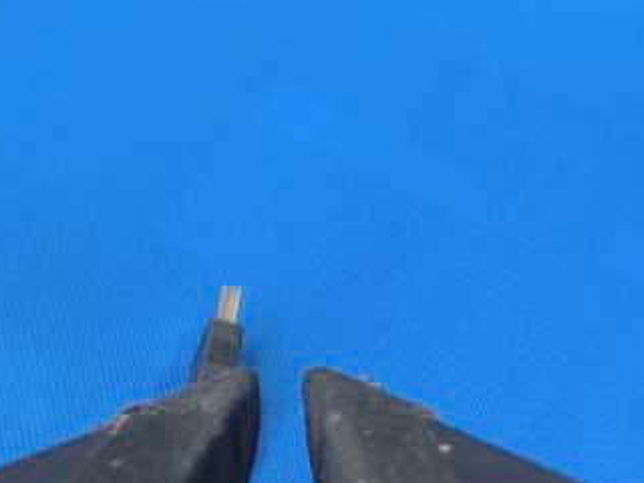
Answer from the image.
Query: Is point [409, 449] out past 20 centimeters from the camera?
A) No B) Yes
Result: A)
Query: what depth is point [7, 242] at
A) 34 centimeters B) 59 centimeters
Result: A)
Query: Quick sanity check: point [379, 25] more than 83 centimeters out from the camera?
A) No B) Yes
Result: A)
